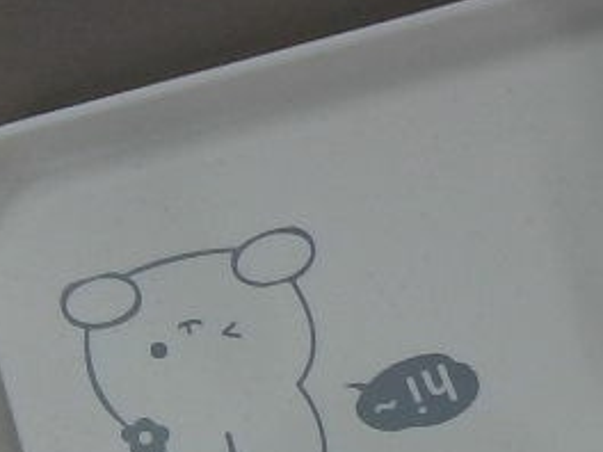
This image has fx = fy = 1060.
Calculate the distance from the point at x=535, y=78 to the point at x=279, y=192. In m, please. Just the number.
0.062
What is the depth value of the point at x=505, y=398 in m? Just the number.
0.232
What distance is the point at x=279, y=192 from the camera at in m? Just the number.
0.242
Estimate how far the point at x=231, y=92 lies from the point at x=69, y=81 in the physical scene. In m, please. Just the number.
0.040
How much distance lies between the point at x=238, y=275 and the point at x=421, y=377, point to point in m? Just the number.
0.047
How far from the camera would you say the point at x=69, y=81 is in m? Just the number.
0.252
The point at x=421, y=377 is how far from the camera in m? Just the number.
0.236
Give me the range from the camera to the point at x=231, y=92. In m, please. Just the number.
0.238
